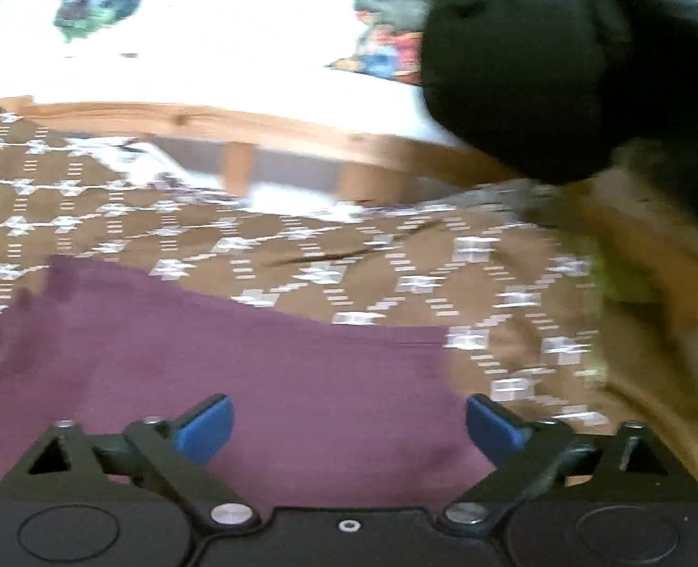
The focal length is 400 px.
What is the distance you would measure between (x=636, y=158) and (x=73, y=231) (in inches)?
26.93

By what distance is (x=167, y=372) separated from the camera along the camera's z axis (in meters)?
0.293

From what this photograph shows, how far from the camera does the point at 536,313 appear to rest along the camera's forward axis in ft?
1.112

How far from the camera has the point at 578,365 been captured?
283 millimetres

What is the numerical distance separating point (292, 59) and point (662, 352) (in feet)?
2.157

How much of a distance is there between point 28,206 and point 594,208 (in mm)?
805

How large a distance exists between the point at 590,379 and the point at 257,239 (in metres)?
0.355

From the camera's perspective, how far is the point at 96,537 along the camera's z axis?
1.63 inches

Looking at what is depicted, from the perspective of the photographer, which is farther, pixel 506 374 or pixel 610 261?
pixel 610 261

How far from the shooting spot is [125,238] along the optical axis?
42.7 centimetres

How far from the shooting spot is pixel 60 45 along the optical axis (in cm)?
54.4

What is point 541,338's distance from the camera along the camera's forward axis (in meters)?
0.319

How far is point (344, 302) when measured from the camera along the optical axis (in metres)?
0.384

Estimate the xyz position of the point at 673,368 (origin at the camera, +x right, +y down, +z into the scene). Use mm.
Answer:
(296, 73, 268)

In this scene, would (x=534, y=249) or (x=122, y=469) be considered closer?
(x=122, y=469)

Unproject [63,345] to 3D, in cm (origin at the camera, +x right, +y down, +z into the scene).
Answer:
(-25.2, 5.1, 28.4)

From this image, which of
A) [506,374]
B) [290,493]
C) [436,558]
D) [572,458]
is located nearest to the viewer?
[436,558]

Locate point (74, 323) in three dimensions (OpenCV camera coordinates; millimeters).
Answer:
(-257, 34, 308)

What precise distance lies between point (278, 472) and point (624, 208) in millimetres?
530

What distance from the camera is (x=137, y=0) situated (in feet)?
1.719

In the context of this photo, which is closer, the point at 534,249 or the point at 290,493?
the point at 290,493

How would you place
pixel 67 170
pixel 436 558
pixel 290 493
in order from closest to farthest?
pixel 436 558 < pixel 290 493 < pixel 67 170

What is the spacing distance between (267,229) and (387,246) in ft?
0.453
